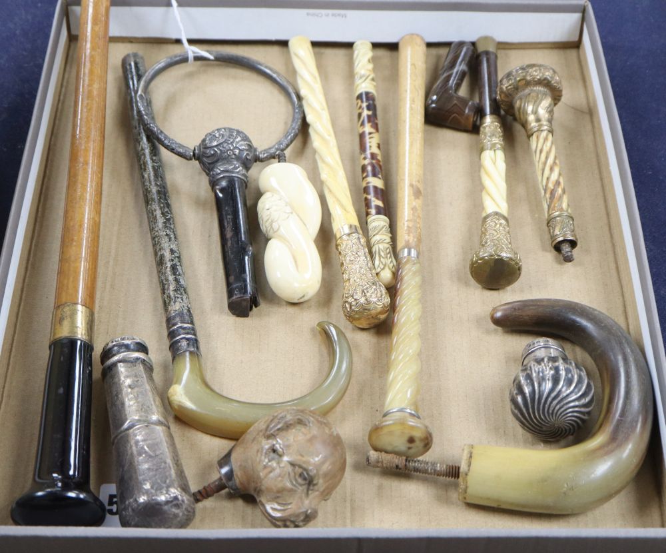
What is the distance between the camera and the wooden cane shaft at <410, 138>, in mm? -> 939 millimetres
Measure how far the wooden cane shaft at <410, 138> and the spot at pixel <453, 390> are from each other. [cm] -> 19.2 centimetres
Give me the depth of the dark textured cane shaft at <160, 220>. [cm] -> 89.4 centimetres
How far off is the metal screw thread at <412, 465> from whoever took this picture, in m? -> 0.792 metres
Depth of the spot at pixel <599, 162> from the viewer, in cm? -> 95.6 centimetres
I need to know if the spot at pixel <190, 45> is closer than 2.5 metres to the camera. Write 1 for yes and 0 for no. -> 1
